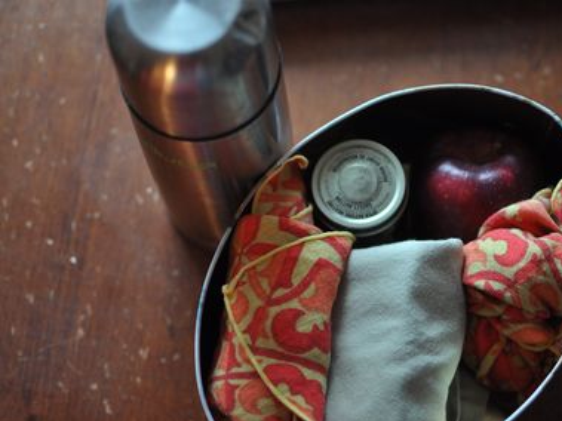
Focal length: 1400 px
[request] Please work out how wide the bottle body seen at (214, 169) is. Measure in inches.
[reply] Maybe 2.9 inches.
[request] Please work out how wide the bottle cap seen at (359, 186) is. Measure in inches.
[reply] Maybe 2.0 inches.
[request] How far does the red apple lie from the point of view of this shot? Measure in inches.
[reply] The depth is 29.6 inches.
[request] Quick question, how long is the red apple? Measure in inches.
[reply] My estimate is 2.9 inches.
